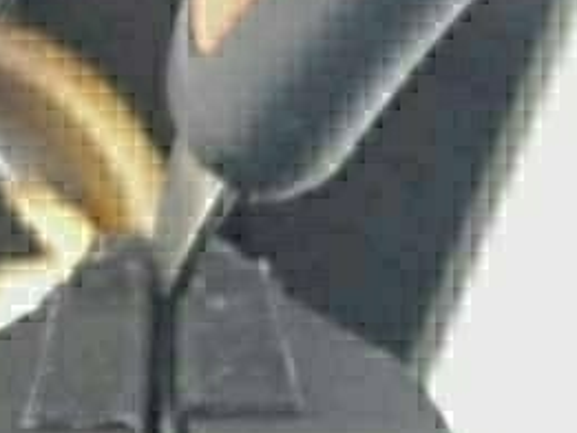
What's the distance to the surface at (x=507, y=177) from the camera position?

356 mm

How far does the camera sit from the surface at (x=538, y=184)?

353 mm

Estimate how far from the lens the surface at (x=5, y=244) is.

397 mm

camera to the surface at (x=542, y=45) distance pls

362 mm

